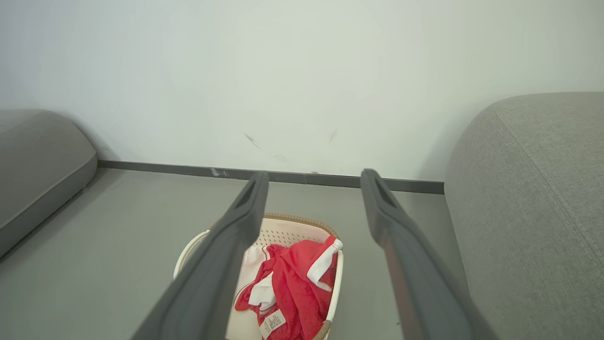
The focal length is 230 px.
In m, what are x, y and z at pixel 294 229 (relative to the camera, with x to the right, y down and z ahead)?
(-0.020, 0.134, 0.499)

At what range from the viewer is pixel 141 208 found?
802mm

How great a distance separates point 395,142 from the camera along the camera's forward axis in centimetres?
58.6

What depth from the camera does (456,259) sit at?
19.98 inches

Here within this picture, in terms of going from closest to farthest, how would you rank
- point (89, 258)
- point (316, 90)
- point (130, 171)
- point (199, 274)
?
point (199, 274)
point (316, 90)
point (89, 258)
point (130, 171)

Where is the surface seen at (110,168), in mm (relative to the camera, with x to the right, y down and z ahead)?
(-892, 8, 1040)

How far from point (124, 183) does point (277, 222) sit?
2.636ft

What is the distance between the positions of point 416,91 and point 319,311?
1.554 ft

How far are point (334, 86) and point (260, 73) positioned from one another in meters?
0.180

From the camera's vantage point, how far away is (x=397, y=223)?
0.076 metres

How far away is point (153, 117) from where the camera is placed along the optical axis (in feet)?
2.507

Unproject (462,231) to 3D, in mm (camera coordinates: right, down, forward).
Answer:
(280, 114, 407)

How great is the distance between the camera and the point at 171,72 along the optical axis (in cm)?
62.6

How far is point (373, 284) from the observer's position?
50.2 cm

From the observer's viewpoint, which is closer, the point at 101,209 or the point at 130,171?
the point at 101,209

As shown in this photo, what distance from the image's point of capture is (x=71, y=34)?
62.2 cm

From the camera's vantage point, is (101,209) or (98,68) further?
(101,209)

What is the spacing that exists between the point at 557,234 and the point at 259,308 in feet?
1.518

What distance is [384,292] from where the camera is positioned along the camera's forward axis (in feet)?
1.596

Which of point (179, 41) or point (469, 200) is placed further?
point (179, 41)

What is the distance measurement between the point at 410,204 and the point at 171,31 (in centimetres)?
75.9

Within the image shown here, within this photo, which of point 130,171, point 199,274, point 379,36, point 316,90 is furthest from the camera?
point 130,171

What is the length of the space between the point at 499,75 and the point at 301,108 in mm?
409
